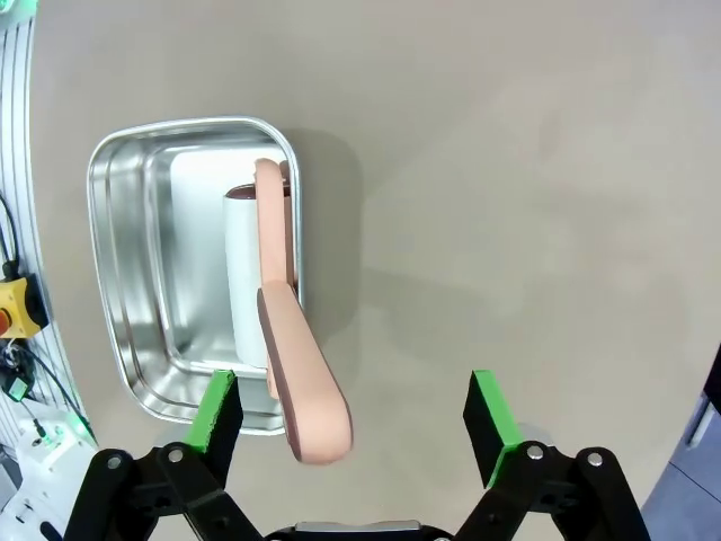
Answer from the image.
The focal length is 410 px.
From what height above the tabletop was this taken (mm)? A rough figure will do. 245 mm.
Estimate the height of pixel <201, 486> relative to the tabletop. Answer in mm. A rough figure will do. 185 mm.
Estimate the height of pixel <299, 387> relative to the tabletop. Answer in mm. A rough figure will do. 147 mm.
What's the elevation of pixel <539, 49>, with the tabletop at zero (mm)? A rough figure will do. 0 mm.
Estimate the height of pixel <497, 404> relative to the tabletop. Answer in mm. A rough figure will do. 141 mm.
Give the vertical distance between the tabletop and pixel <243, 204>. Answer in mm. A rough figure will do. 45 mm.
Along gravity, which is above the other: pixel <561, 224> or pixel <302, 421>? Pixel <302, 421>.
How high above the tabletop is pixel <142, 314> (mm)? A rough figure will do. 26 mm.
